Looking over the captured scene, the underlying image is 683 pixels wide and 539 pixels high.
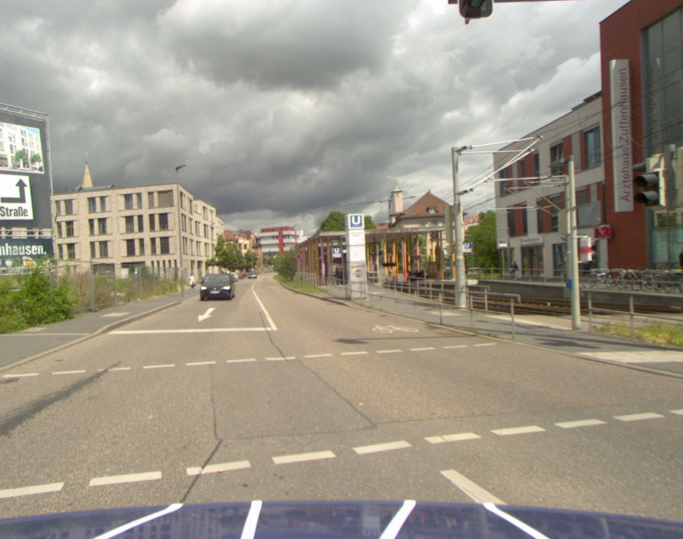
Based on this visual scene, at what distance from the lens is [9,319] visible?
11.0 m

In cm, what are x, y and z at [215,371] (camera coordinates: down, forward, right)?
(172, 734, -218)

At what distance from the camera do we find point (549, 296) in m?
28.5

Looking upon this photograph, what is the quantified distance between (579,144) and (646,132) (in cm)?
678

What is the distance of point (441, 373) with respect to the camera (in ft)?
24.7

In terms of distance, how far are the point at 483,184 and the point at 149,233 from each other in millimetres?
54510

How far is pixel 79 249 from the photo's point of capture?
6180 centimetres

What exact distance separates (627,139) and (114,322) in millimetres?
30066

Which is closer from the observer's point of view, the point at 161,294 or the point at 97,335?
the point at 97,335

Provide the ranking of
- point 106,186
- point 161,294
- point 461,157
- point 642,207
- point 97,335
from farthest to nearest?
point 106,186, point 161,294, point 461,157, point 97,335, point 642,207

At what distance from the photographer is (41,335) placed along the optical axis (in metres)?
10.7

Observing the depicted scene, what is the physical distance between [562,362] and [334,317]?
28.1ft

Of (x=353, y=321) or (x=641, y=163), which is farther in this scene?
(x=641, y=163)

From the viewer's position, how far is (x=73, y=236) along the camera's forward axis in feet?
203

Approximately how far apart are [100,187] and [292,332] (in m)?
62.7

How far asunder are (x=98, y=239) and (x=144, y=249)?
285 inches

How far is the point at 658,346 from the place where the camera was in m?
9.82

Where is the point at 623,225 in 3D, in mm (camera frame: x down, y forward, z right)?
(-2644, 31352, 16513)

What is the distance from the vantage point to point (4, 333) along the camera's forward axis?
10.3m

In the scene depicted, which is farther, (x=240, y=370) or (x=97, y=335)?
(x=97, y=335)

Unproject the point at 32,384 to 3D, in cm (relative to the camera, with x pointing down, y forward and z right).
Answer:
(180, 627, -484)

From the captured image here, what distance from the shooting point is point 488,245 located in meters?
67.6

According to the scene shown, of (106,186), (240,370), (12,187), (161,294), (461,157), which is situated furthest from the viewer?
(106,186)
